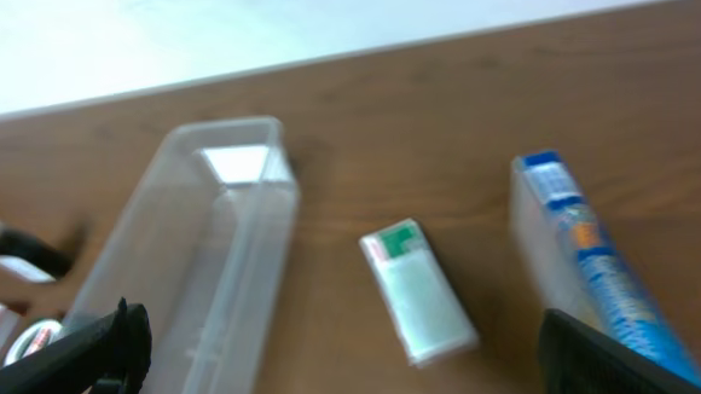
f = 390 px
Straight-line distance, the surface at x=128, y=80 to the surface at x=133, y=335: 73.4cm.
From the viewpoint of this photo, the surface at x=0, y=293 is 46.7cm away.
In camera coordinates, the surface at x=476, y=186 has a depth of 41.3cm.
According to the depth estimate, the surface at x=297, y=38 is 61.0cm from the camera.
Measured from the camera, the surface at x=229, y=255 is 42.8cm away.
